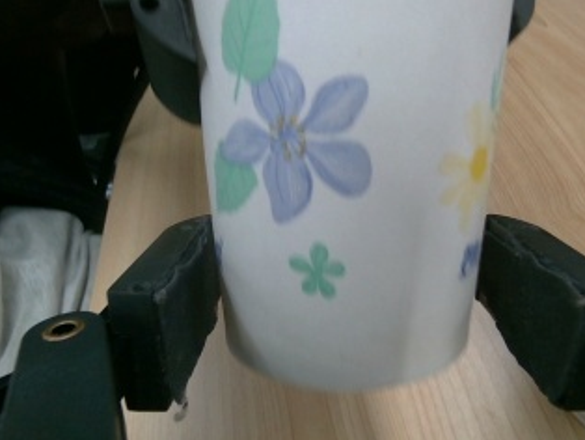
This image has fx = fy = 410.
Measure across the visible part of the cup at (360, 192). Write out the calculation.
Real span ≈ 6.1 cm
Opposite edges: (209, 192), (487, 192)
Span in pixels = 487 - 209 = 278 px
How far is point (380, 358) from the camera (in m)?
0.088
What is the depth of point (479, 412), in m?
0.184
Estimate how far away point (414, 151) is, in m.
0.063
